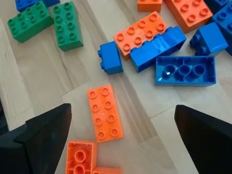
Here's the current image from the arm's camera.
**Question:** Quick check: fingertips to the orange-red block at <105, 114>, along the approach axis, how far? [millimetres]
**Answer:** roughly 78 mm

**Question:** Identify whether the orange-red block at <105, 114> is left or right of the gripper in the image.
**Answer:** left

